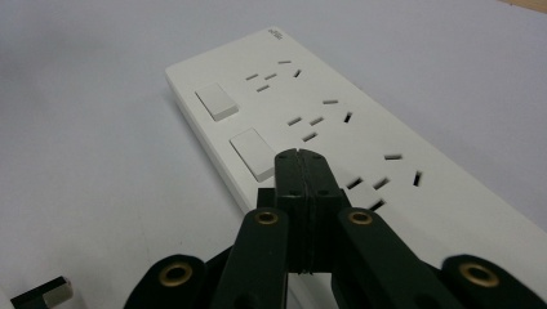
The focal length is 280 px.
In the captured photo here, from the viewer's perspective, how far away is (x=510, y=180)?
139 mm

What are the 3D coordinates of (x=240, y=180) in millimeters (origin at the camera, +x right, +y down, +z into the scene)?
(-14, 11, 122)

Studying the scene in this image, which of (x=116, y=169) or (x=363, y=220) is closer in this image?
(x=363, y=220)

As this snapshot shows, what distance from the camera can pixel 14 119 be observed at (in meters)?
0.193

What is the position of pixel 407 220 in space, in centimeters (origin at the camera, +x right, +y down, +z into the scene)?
(5.1, 2.5, 10.5)

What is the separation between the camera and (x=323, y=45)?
0.722 ft

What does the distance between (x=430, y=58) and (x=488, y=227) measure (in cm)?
14.4

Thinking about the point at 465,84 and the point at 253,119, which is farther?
the point at 465,84

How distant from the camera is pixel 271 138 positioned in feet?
0.440

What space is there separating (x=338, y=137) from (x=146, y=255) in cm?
10.5

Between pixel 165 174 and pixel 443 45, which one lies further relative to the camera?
pixel 443 45

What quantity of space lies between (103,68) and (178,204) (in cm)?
14.9

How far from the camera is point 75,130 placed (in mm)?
182

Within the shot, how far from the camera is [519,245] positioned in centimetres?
9.7

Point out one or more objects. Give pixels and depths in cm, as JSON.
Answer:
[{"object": "switch", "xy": [253, 153], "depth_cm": 12.9}, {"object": "power strip", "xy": [360, 135], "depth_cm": 13.1}]

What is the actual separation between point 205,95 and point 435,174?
11.9cm

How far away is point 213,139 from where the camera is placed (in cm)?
13.7

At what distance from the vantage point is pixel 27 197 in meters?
0.153
